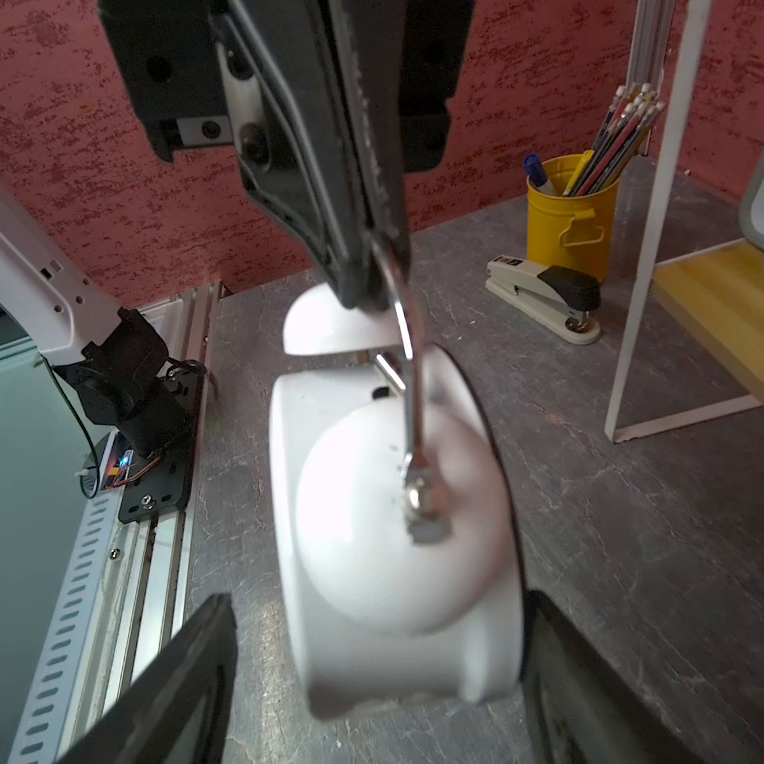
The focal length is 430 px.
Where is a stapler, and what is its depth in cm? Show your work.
Position in the image: (554, 293)
Endpoints: (536, 320), (554, 265)
Size in pixels = sqrt((554 - 536)^2 + (320 - 265)^2) = 58 px
True size: about 6.0 cm
Distance = focal length * true size / size in pixels = 430 * 6.0 / 58 = 44.5 cm
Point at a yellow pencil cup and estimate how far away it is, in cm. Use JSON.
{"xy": [566, 221], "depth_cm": 44.4}
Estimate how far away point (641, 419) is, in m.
0.38
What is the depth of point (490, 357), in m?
0.47
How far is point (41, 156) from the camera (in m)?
0.57
